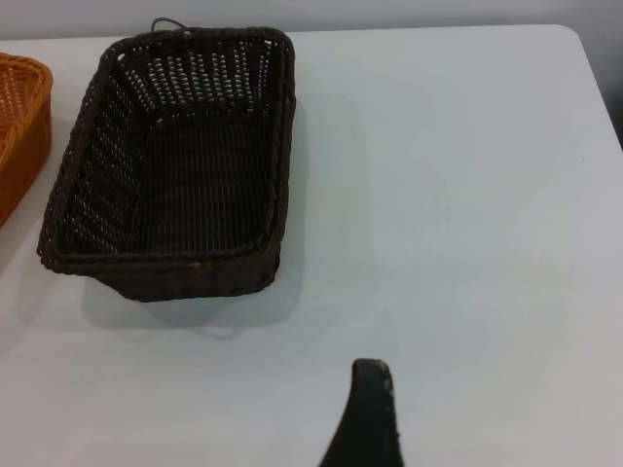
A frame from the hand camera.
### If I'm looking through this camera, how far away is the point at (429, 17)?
75.6 cm

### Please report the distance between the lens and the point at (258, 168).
61.5 cm

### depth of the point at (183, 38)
59.9 cm

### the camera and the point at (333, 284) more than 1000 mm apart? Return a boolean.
False

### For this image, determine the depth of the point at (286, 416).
46.7 cm

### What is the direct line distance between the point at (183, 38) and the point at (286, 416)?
38.2 cm

